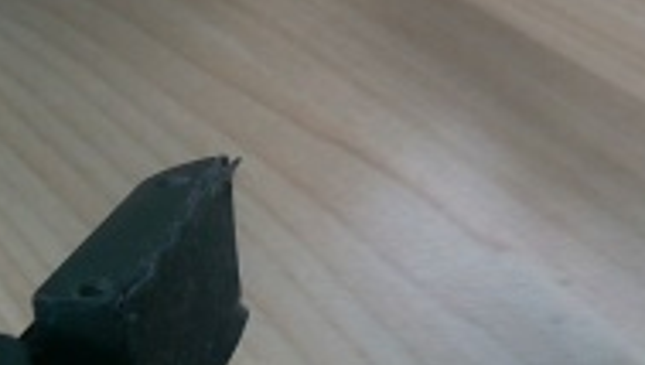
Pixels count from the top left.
the point at (288, 295) depth estimate - 150 millimetres.
the point at (8, 230) depth estimate - 172 millimetres.
the point at (319, 5) distance from viewpoint - 188 millimetres.
